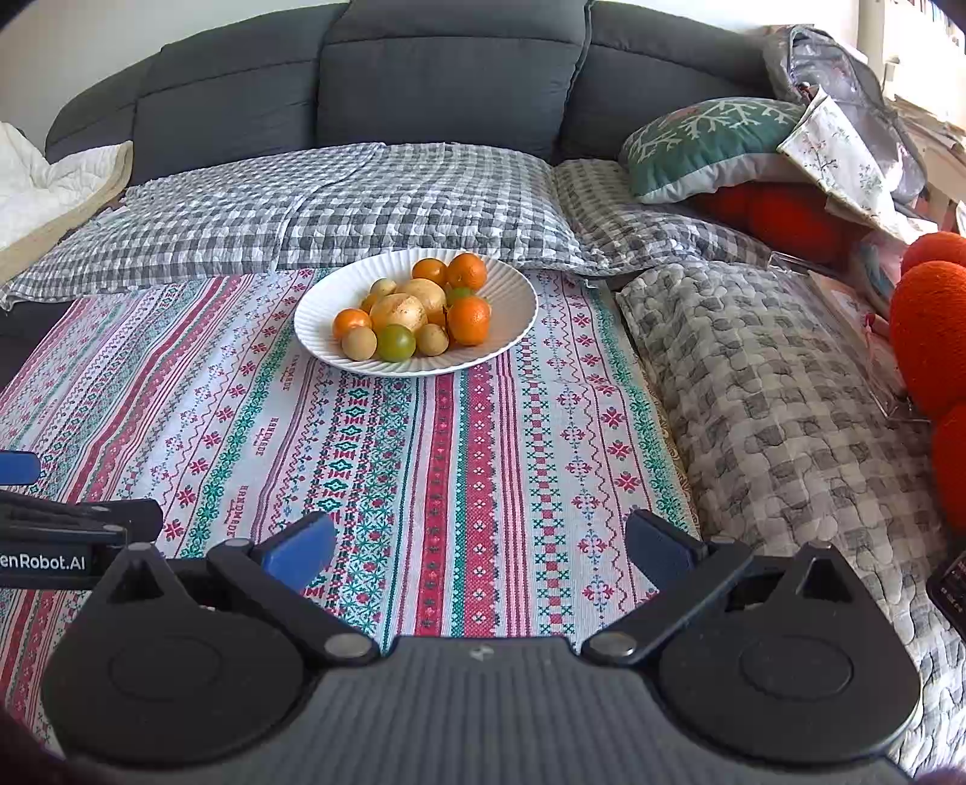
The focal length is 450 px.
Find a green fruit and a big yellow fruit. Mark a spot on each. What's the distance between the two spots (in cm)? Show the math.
Green fruit: pixel (396, 342), depth ≈ 33.4 cm
Big yellow fruit: pixel (399, 311), depth ≈ 34.9 cm
Offset in the image plane ≈ 2.7 cm
Depth offset = 34.9 - 33.4 = 1.5 cm
Total distance = √(offset in the image plane² + depth offset²) = √(2.7² + 1.5²) = 3.1 cm
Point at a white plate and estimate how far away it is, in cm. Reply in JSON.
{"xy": [514, 290], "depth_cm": 40.4}
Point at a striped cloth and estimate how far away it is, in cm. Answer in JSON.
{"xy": [459, 459], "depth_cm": 30.4}
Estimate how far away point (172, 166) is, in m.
0.837
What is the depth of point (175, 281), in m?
0.490
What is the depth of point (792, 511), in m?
0.214
